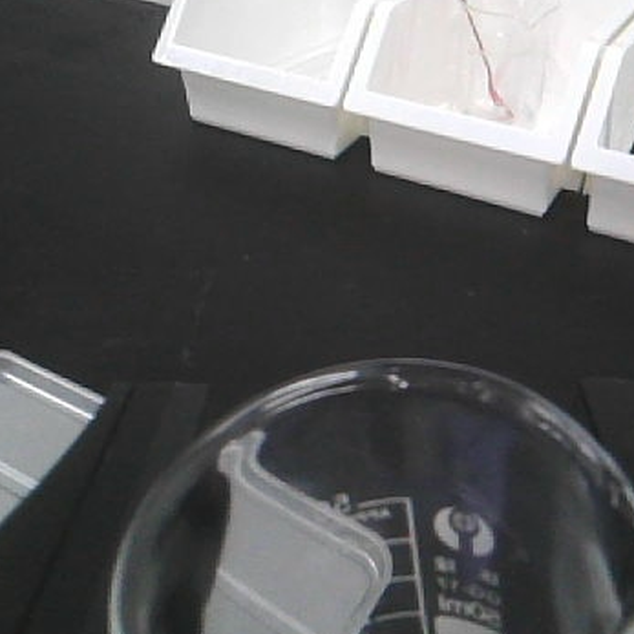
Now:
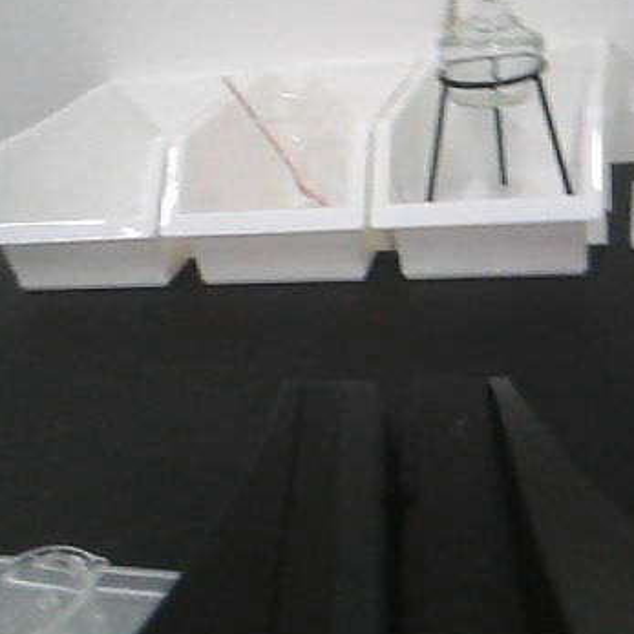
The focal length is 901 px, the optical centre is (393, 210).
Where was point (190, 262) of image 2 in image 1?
[363, 140]
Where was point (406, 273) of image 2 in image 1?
[591, 224]
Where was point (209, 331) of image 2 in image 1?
[369, 224]
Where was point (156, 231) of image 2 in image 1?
[338, 101]
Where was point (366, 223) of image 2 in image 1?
[566, 160]
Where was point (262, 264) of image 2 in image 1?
[438, 166]
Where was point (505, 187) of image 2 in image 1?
out of view
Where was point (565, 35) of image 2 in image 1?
out of view
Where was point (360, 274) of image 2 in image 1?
[540, 210]
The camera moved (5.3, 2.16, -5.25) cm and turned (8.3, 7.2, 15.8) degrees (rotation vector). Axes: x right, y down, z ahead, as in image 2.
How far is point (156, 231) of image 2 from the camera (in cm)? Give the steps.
Same point in image 1: (338, 101)
Lens distortion: small
Without the rotation = (338, 101) rotated by (-8.3, -7.2, -15.8) degrees = (215, 265)
Disparity in x = 215 − 156 = 59 px
Pixels from centre = 215 − 393 = -178 px
Depth = (focal length × move right − pixels from centre × move ahead) ÷ disparity = (901 × 5.3 − (-178) × (-5.25)) ÷ 59 = (4775.3 − 934.5) ÷ 59 = 3840.8 ÷ 59 = 65.1 cm
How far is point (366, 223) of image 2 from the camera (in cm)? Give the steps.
Same point in image 1: (566, 160)
Lens distortion: small
Without the rotation = (566, 160) rotated by (-8.3, -7.2, -15.8) degrees = (450, 260)
Disparity in x = 450 − 366 = 84 px
Pixels from centre = 450 − 393 = 57 px
Depth = (focal length × move right − pixels from centre × move ahead) ÷ disparity = (901 × 5.3 − 57 × (-5.25)) ÷ 84 = (4775.3 − (-299.25)) ÷ 84 = 5074.55 ÷ 84 = 60.4 cm
